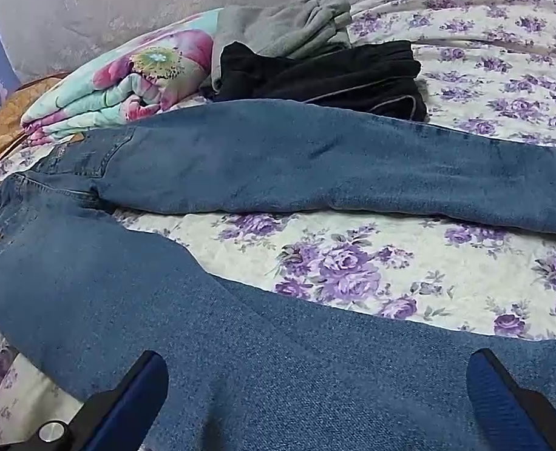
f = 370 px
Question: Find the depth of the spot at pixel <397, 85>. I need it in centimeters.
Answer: 37.6

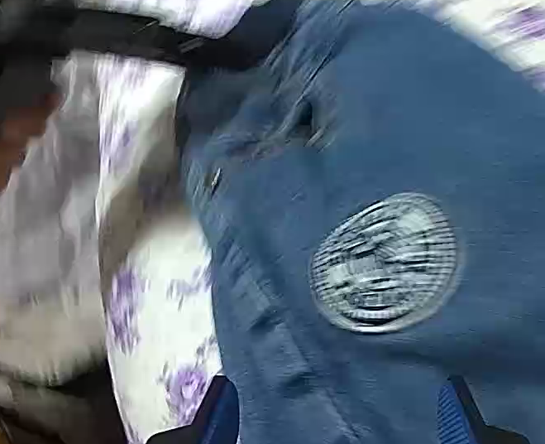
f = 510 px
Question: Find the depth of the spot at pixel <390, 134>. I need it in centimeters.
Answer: 20.6

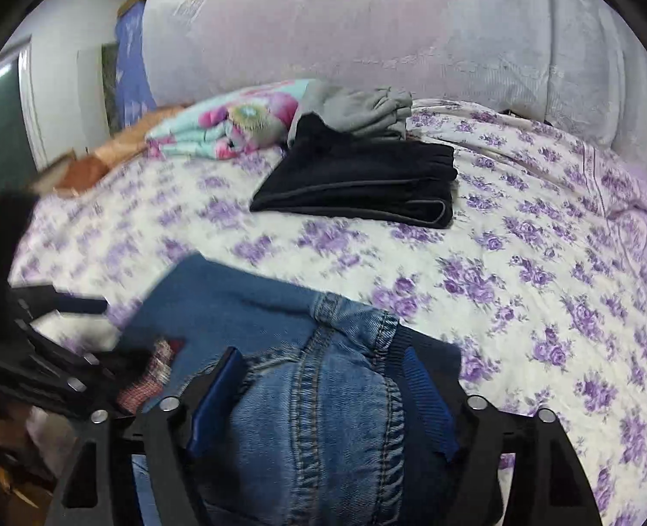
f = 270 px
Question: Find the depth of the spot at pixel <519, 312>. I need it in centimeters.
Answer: 20.0

